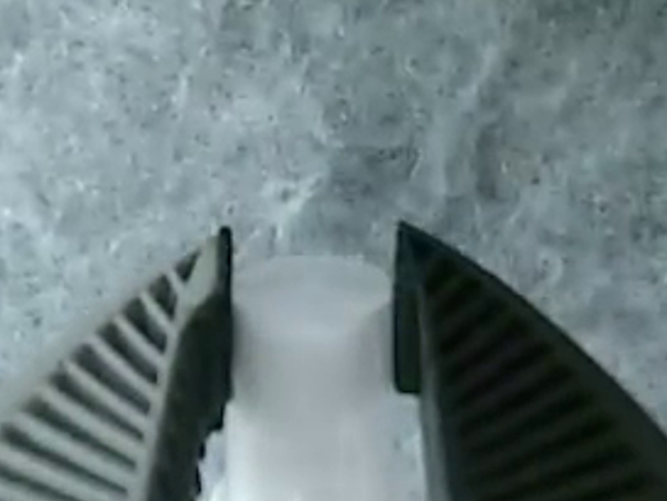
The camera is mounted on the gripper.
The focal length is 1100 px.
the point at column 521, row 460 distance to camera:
4 inches
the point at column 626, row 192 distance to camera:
7 inches
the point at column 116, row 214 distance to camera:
7 inches
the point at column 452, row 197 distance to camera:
7 inches
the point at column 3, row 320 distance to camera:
7 inches
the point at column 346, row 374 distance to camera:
5 inches
